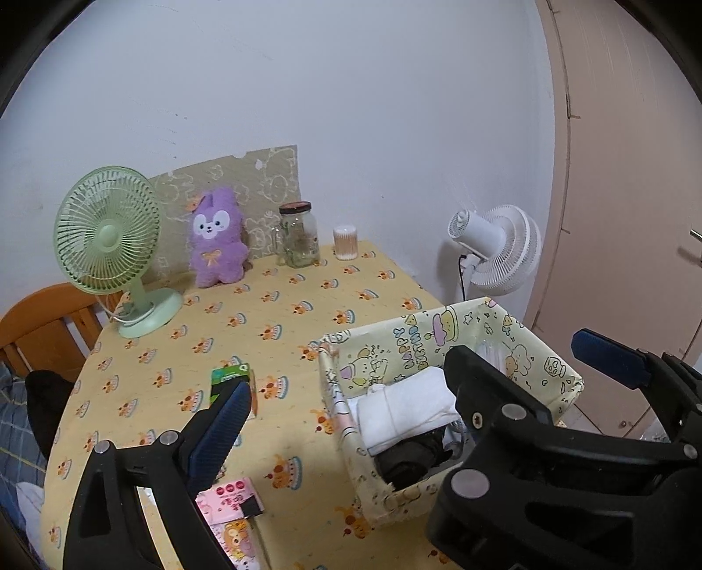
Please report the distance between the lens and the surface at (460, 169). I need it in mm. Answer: Depth: 740 millimetres.
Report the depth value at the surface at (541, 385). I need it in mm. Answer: Around 206 millimetres.
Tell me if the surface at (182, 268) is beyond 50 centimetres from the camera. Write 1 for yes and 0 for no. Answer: 1
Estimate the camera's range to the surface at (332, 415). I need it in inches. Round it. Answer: The surface at (332, 415) sits about 7 inches away.
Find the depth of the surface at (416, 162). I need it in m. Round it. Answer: The camera is 0.69 metres from the surface at (416, 162).
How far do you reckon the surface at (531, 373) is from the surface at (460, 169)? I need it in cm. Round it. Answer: Roughly 75 centimetres in a straight line.
